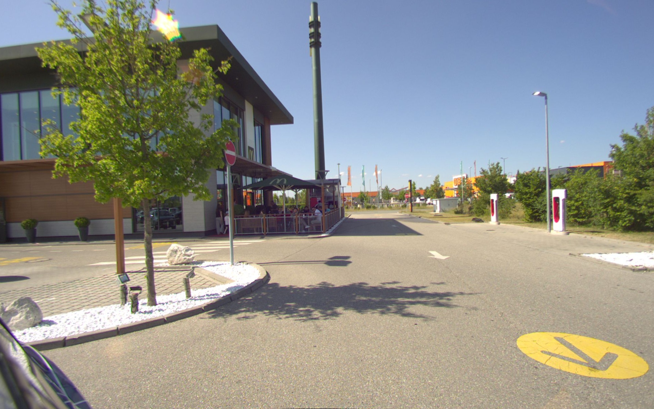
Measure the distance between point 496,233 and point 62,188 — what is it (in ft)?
71.8

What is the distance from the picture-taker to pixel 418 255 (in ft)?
30.8

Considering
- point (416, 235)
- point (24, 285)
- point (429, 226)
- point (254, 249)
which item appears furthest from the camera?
point (429, 226)

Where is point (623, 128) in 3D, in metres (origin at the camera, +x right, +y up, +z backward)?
(16.17, 3.89, -18.24)

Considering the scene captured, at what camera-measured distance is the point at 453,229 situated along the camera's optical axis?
1906cm

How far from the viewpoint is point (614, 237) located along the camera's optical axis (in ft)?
38.7

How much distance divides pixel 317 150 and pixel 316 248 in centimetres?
2148

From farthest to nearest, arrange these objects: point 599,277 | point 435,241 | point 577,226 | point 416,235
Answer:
point 577,226 → point 416,235 → point 435,241 → point 599,277

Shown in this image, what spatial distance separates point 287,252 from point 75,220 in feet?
45.1

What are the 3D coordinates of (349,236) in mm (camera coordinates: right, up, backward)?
(1296, -1483, -15805)

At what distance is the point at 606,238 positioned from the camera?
1170 cm

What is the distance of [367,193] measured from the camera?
69535mm

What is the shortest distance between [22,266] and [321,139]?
24.6m

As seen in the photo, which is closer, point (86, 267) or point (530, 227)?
point (86, 267)

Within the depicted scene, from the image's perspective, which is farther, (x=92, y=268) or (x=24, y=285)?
(x=92, y=268)

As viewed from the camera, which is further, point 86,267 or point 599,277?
point 86,267

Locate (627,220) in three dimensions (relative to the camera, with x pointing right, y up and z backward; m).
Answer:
(12.38, -0.68, -13.77)

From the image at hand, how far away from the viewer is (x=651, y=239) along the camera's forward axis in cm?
1065

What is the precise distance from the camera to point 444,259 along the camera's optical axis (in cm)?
864

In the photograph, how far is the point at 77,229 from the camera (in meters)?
16.8

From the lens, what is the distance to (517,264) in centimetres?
774

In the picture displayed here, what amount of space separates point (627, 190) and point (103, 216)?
2374 cm

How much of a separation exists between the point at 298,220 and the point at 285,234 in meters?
1.16
